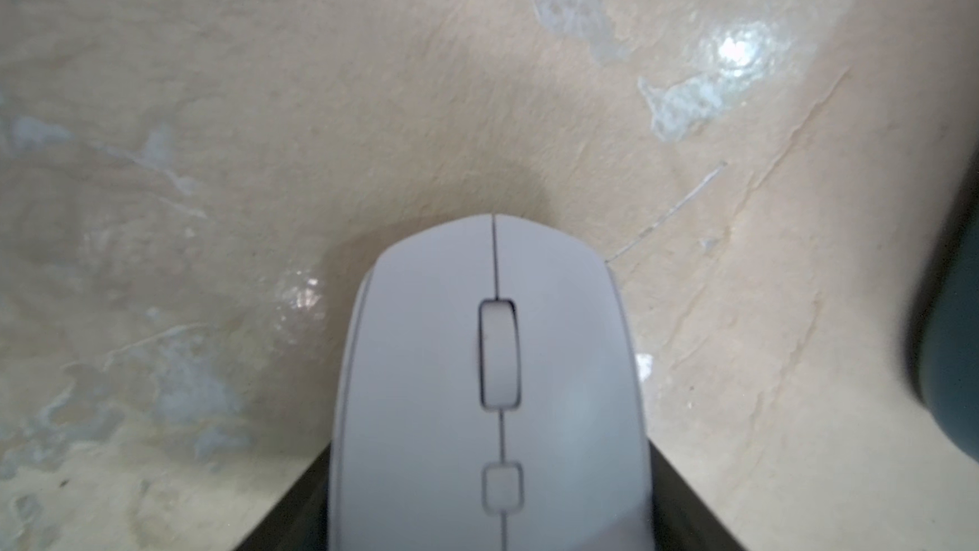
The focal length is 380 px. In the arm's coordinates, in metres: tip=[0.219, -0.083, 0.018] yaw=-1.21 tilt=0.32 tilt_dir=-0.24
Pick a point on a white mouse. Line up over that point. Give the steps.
White mouse: at (491, 455)
Spot straight below the gripper: (490, 420)
Error right in the picture: about -0.007 m
Error up in the picture: about 0.022 m (measured parallel to the ground, though from here the point appears below the landing spot)
Picture right, in the arm's axes = (cos(yaw), sin(yaw)) = (cos(-1.21), sin(-1.21)) = (0.353, -0.936)
Picture up, in the arm's axes = (-sin(yaw), cos(yaw)) = (0.936, 0.353)
Move = error right * picture right + error up * picture up = -0.007 * (0.353, -0.936) + 0.022 * (0.936, 0.353) = (0.018, 0.014) m
Target = tip + move = (0.219, -0.083) + (0.018, 0.014) = (0.237, -0.069) m
Distance to move = sqrt(0.018^2 + 0.014^2) = 0.023 m
Lined up already (within 0.02 m)? 0.023 >= 0.02, so no
